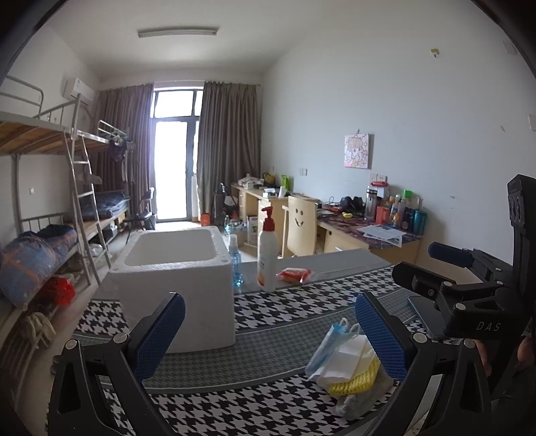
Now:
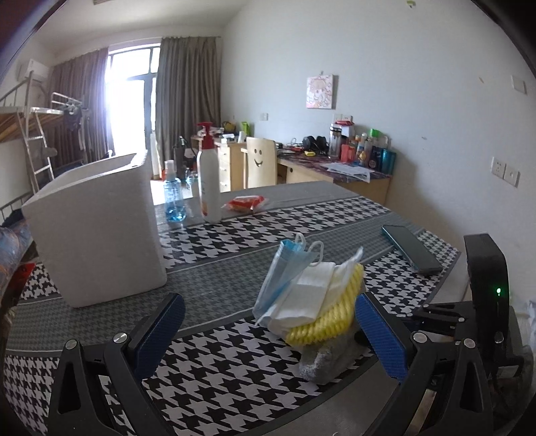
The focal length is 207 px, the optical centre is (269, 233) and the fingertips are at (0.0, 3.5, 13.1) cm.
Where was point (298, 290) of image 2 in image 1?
[339, 356]
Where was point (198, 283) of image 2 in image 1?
[261, 345]
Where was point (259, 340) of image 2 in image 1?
[308, 389]
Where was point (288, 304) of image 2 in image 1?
[332, 367]
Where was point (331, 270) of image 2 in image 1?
[363, 342]
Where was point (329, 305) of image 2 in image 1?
[360, 372]
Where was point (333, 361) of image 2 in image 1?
[358, 404]
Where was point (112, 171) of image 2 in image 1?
[206, 263]
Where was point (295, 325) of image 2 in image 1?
[336, 382]
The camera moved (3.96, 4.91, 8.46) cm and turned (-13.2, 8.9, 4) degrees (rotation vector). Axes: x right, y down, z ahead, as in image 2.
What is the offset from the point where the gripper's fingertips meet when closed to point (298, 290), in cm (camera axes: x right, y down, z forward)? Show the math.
Match in image 1: (339, 356)
Lens distortion: too large to triangulate
Depth by eye ≈ 18.7 cm
Right of the camera ≈ 2.7 cm
Down from the camera ≈ 5.3 cm
Offset = (right, down, depth) - fingertips = (2.7, 5.3, 18.7) - (0.0, 3.5, 13.1) = (2.7, 1.8, 5.6) cm
Between the fingers? no
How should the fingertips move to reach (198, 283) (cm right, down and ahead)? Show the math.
Match in image 1: (261, 345)
Lens distortion: too large to triangulate
Depth by eye ≈ 25.8 cm
Right of the camera ≈ -9.5 cm
Down from the camera ≈ 6.6 cm
Offset = (right, down, depth) - fingertips = (-9.5, 6.6, 25.8) - (0.0, 3.5, 13.1) = (-9.5, 3.1, 12.7) cm
Between the fingers? no
